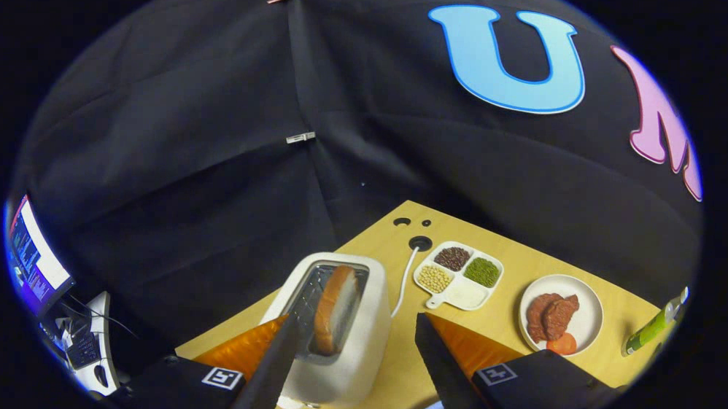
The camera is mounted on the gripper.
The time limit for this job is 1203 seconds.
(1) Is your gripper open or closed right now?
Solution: My gripper is open, with a gap between its two fingers.
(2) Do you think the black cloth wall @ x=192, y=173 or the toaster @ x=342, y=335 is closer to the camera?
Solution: toaster
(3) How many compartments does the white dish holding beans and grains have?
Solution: The dish has four compartments.
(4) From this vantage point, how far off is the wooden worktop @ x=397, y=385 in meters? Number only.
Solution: 0.249
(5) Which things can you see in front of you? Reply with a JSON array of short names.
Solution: ["toaster", "bread", "divided dish", "bowl with brown meat-like pieces", "green bottle", "table", "black cloth", "blue letter U", "pink letter M", "monitor", "white cable"]
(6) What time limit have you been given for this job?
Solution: The time limit for this job is 1203 seconds.
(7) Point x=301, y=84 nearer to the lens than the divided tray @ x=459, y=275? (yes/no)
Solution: No.
